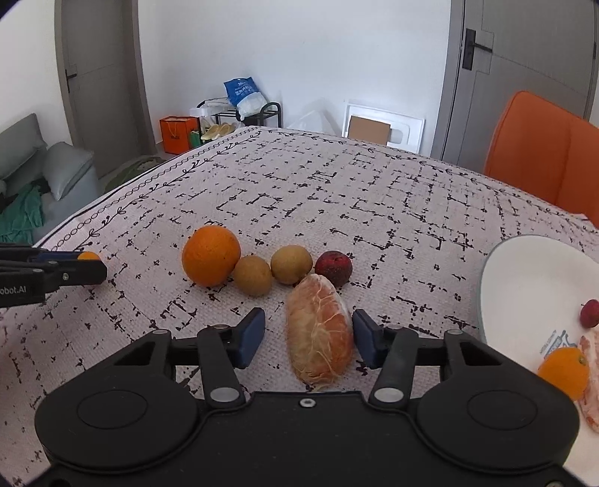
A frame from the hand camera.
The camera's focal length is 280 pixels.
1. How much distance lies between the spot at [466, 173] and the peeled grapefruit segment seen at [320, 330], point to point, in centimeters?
34.6 cm.
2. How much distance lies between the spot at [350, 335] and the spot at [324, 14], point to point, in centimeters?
177.3 cm.
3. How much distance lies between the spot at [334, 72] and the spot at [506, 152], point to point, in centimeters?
132.7 cm.
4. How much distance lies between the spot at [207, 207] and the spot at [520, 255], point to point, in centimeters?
28.1 cm.
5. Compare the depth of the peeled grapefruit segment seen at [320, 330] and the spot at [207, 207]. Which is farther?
The spot at [207, 207].
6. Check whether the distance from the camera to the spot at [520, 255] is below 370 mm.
Yes.
